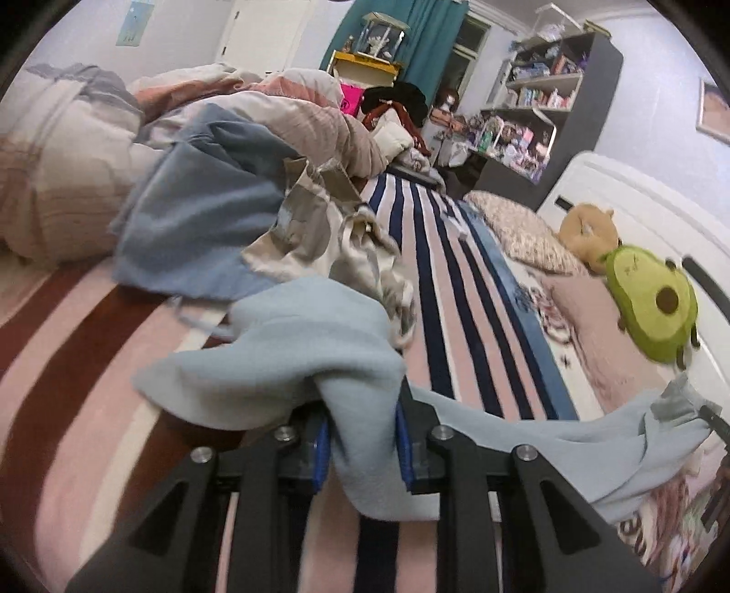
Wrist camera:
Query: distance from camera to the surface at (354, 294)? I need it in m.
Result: 0.135 metres
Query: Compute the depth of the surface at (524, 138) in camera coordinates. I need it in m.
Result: 1.533 metres
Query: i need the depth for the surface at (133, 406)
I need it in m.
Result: 0.167 metres
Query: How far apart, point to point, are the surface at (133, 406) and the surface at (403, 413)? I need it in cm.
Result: 22.8 centimetres
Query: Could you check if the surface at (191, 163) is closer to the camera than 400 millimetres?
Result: Yes
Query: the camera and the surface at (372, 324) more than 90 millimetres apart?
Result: Yes
